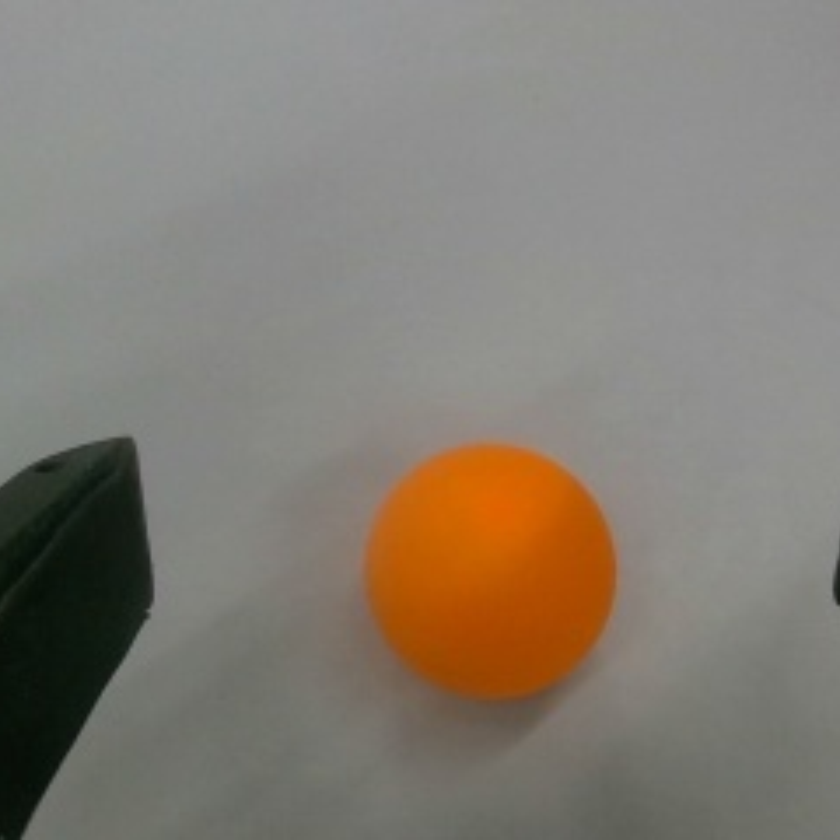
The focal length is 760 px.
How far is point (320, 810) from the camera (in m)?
0.12
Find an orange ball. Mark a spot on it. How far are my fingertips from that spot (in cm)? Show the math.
Where the fingertips would meet: pixel (481, 471), depth ≈ 11.4 cm
Orange ball: pixel (491, 561), depth ≈ 10.9 cm
Forward = object depth - fingertip depth = 10.9 - 11.4 = -0.5 cm
Right of the fingertips ≈ 0.1 cm
Down from the fingertips ≈ 1.3 cm
Total distance = √(forward² + right² + down²) = √((-0.5)² + 0.1² + 1.3²) = 1.4 cm
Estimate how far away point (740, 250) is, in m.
0.19
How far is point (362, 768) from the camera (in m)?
0.13
